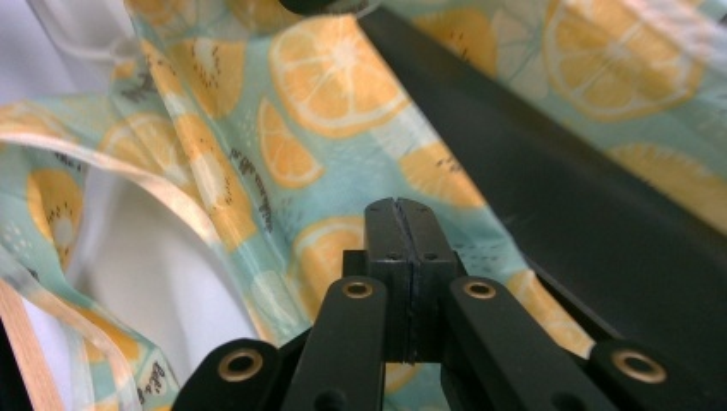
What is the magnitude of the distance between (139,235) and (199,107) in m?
0.062

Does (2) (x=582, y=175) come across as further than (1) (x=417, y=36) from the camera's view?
No

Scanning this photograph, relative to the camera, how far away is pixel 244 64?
0.110 m

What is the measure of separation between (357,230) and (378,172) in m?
0.016

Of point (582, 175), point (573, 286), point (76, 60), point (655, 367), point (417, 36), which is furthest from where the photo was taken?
point (76, 60)

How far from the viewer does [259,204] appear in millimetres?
109

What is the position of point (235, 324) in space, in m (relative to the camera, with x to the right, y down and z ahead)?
(-0.048, 0.045, 0.140)

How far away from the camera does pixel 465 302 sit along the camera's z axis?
0.218 ft

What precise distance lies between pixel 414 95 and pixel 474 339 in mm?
88

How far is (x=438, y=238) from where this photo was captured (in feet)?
0.272

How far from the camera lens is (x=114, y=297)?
0.474ft

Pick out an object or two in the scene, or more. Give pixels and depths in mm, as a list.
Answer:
- strip [549, 180]: 109 mm
- fabric [335, 77]: 96 mm

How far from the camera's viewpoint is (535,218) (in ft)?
0.342

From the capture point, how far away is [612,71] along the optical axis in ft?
0.404

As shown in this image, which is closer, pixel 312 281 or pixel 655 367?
pixel 655 367

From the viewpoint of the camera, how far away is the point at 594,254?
9.9 cm

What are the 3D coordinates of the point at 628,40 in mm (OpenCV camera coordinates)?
(84, -52, 117)

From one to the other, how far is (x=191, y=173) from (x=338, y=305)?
85 mm
